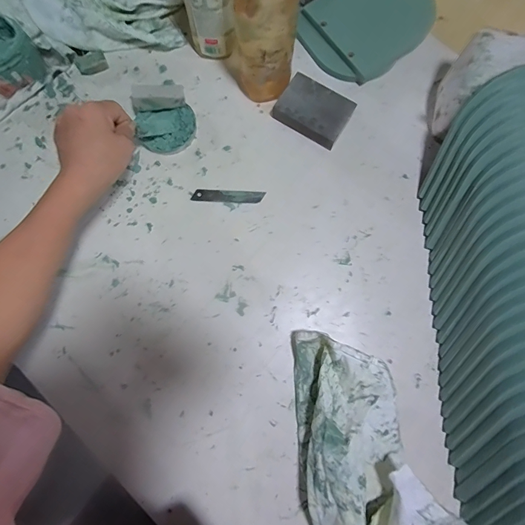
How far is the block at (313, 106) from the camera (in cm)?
48.4
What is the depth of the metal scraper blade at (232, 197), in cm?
46.8
